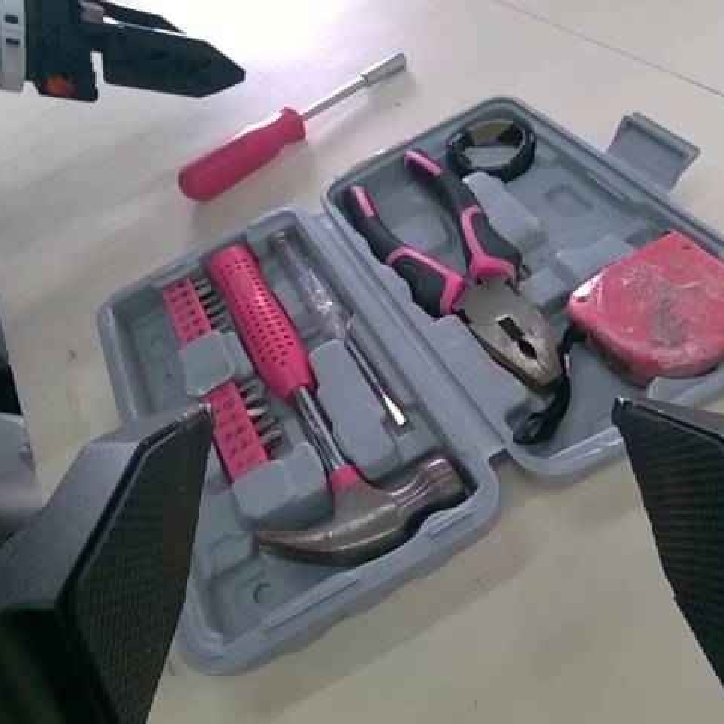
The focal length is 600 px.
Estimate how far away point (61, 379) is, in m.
0.310
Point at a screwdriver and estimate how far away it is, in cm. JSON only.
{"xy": [223, 166], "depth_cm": 36.4}
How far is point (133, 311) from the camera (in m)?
0.306
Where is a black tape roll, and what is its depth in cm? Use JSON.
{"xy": [501, 131], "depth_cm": 31.7}
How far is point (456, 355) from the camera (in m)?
0.235
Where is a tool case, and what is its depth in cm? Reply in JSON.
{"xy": [585, 207], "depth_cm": 27.0}
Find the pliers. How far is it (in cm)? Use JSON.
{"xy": [501, 317], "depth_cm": 24.0}
